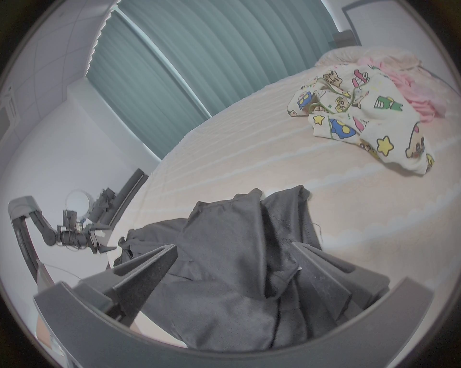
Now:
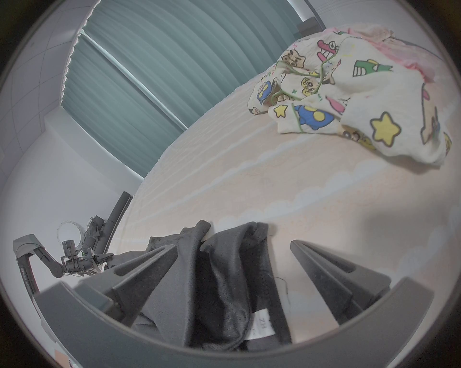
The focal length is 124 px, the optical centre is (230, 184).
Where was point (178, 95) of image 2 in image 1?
[207, 83]
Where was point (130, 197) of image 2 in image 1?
[144, 175]
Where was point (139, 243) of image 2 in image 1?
[168, 213]
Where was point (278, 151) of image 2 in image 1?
[313, 148]
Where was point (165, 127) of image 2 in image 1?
[189, 112]
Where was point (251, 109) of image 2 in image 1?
[289, 111]
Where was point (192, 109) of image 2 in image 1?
[219, 98]
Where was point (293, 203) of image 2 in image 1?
[323, 182]
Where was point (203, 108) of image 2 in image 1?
[230, 100]
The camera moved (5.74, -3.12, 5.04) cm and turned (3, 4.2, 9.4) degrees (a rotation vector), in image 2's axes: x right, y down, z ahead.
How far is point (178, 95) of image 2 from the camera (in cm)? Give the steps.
Match in image 1: (207, 83)
Lens distortion: too large to triangulate
Estimated depth: about 120.5 cm
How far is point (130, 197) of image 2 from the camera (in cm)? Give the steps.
Match in image 1: (144, 175)
Lens distortion: too large to triangulate
Estimated depth: about 189.8 cm
